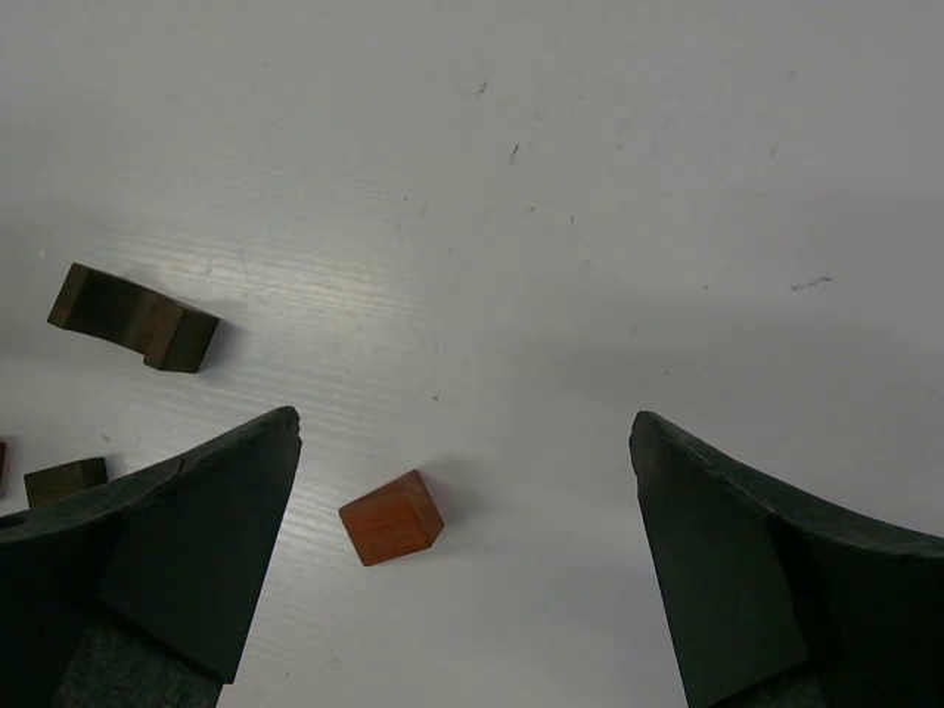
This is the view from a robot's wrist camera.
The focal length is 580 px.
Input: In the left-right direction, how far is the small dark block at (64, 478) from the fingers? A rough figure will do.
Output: Left 7 inches.
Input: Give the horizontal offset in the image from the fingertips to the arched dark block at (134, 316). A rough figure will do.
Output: Left 6 inches.
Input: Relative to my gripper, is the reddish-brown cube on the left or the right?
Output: Left.
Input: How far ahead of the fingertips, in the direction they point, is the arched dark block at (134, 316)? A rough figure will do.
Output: Roughly 4 inches.
